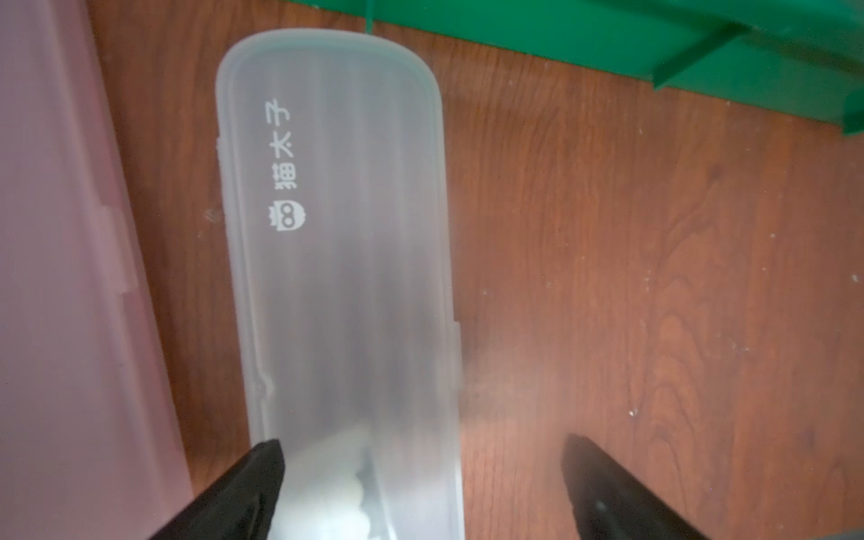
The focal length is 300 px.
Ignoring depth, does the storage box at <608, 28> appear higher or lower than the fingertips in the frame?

higher

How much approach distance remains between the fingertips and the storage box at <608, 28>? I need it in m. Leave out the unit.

0.072

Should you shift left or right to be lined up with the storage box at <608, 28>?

right

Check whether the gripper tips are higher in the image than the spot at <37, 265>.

no

